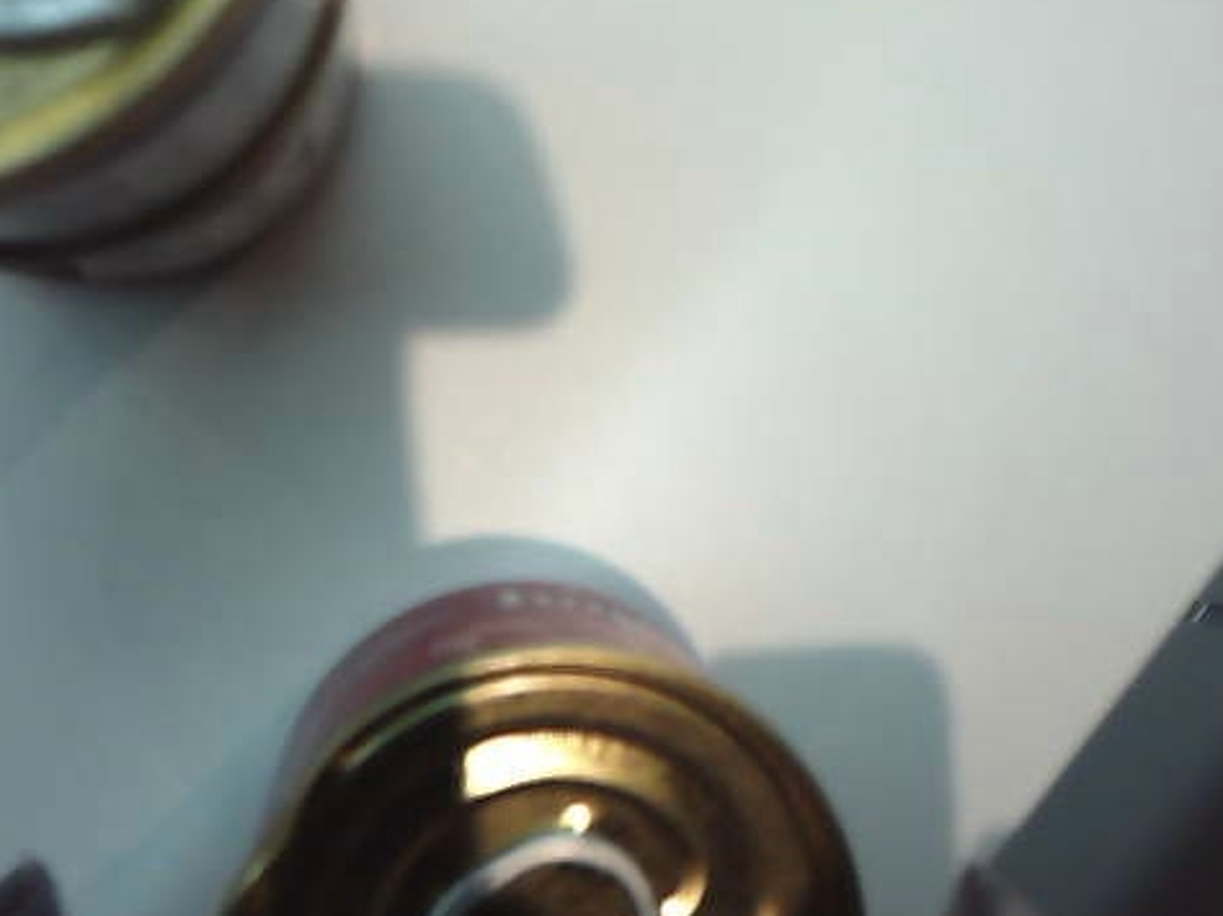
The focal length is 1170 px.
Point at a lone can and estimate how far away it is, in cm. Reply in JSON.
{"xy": [543, 863], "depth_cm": 9.7}
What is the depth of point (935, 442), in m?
0.140
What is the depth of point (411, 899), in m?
0.095
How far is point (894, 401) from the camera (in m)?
0.138
